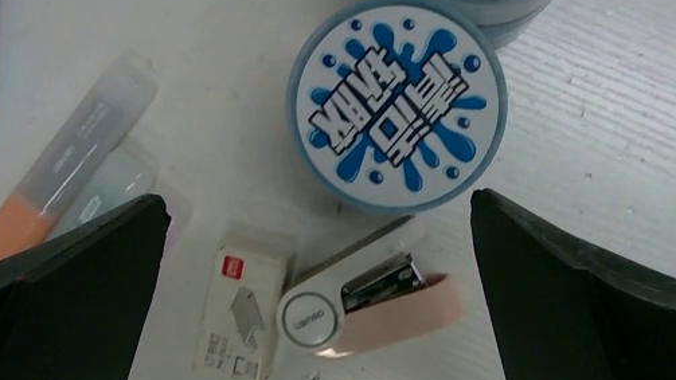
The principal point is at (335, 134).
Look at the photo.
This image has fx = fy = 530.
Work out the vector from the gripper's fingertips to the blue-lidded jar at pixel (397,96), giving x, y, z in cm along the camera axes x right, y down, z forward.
2.3, -3.1, 0.8
